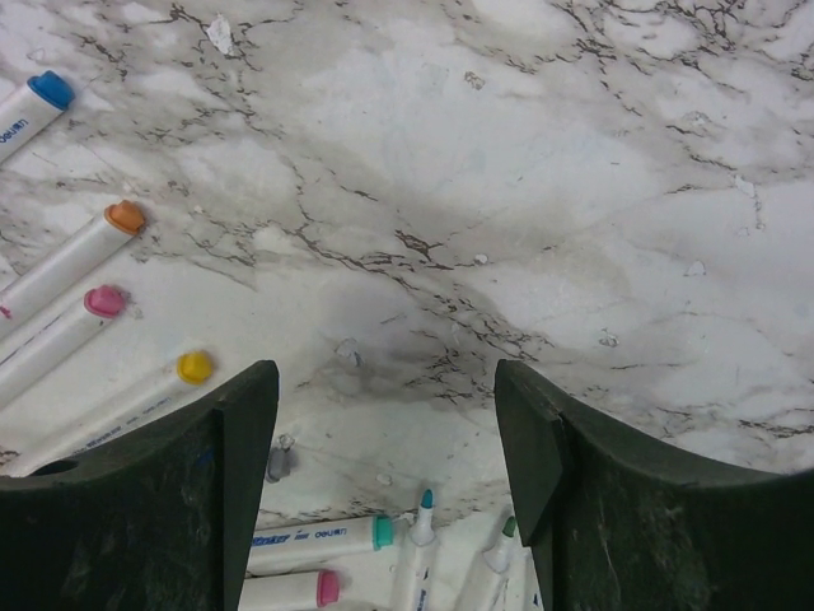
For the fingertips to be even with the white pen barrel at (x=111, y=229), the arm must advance 5.2 centimetres.
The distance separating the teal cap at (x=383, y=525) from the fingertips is 7.9 centimetres.
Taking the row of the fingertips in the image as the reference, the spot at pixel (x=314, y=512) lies below it.
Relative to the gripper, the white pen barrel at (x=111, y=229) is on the left.
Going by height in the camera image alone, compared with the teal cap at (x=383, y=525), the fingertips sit higher.
